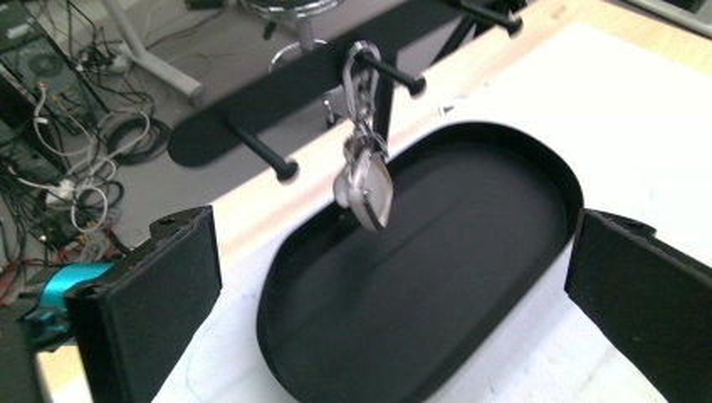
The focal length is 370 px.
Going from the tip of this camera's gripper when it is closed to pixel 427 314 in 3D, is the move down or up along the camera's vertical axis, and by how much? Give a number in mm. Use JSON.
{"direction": "down", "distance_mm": 79}

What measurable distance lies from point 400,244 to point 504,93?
9.19 inches

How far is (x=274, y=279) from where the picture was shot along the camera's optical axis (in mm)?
281

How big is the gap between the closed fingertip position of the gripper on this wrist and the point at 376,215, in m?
0.104

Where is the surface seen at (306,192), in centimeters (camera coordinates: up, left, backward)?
(0.9, 5.1, -37.1)

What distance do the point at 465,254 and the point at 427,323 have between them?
68mm

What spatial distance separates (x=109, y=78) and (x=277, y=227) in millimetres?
1560

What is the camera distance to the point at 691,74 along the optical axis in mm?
425

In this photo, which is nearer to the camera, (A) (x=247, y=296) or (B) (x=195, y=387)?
(B) (x=195, y=387)

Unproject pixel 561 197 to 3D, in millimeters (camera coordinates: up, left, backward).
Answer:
(4, -187, -330)

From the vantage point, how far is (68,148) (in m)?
1.259

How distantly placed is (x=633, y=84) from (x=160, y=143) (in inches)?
51.94

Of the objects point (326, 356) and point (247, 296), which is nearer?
point (326, 356)

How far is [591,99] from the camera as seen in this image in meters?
0.407

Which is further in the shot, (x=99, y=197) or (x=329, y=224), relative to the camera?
(x=99, y=197)

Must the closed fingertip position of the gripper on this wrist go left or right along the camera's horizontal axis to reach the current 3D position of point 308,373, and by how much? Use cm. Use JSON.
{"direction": "left", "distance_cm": 4.4}

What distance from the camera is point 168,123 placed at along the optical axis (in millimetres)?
1328

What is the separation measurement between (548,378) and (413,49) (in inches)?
60.54

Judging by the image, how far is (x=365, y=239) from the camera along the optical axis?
314mm

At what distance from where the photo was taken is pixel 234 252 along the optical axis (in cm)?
33.5

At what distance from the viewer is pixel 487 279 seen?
0.953ft

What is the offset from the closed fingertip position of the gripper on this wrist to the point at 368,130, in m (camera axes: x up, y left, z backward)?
(0.046, 0.003, -0.082)

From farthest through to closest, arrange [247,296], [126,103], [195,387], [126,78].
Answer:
[126,78] > [126,103] > [247,296] > [195,387]

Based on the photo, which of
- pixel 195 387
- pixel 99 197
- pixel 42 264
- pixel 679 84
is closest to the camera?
pixel 195 387

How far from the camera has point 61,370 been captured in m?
0.283

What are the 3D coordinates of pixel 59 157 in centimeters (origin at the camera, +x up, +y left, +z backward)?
(14.8, 98.7, -120.2)

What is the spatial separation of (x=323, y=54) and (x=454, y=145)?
0.791ft
